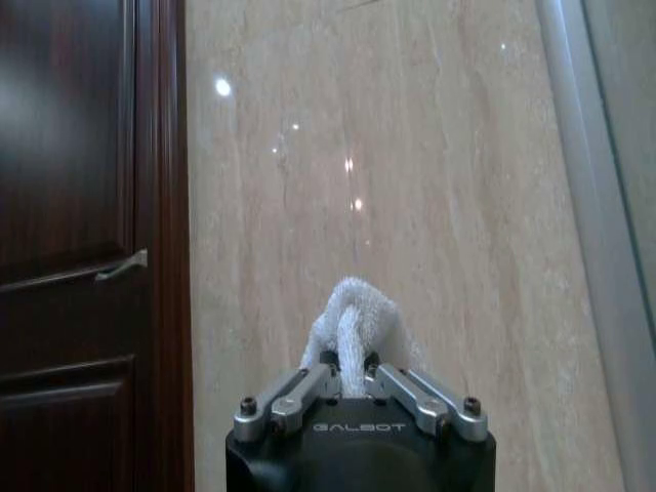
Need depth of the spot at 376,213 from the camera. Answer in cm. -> 49.8 cm.
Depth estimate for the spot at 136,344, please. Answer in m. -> 0.614 m.
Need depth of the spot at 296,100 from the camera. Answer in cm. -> 55.2 cm.
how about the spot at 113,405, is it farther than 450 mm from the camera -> Yes.
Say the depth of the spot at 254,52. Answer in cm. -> 58.2 cm.
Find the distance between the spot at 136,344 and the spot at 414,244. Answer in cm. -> 52.0 cm.
